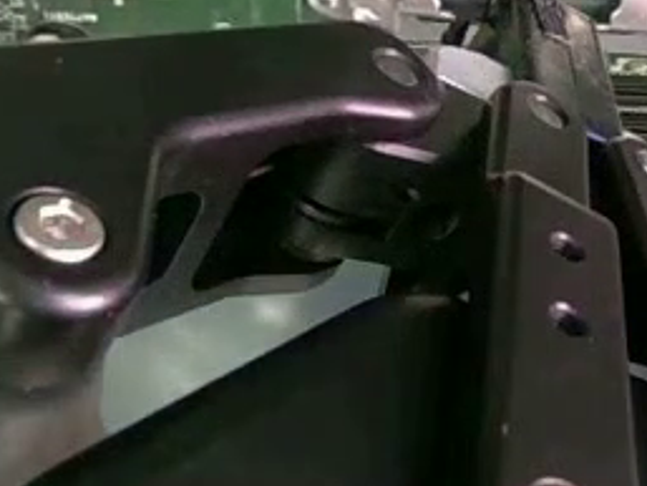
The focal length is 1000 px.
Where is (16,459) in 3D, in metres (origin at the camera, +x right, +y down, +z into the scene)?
(-0.021, 0.015, 0.075)

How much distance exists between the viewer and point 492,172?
10.4 cm

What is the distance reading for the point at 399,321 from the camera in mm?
89

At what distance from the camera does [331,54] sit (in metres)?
0.11

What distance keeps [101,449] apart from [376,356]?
2.4 cm

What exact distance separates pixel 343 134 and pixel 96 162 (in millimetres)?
31

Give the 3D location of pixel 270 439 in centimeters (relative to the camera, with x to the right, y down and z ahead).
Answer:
(-0.3, 1.4, 7.4)

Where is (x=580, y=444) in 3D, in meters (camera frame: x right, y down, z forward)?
(0.019, 0.014, 0.072)

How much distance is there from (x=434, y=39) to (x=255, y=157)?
0.15m

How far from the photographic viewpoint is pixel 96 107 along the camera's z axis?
3.51 inches

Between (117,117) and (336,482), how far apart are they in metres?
0.04

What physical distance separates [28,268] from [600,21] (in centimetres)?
17.9

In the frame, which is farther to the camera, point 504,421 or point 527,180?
point 527,180

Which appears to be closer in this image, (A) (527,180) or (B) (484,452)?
(B) (484,452)

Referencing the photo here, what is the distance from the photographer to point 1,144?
81mm

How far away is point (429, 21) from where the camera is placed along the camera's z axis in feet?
0.76

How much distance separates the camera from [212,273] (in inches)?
4.37

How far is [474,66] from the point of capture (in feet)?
0.44

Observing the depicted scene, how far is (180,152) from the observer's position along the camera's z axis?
91 mm

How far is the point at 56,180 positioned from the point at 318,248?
40mm
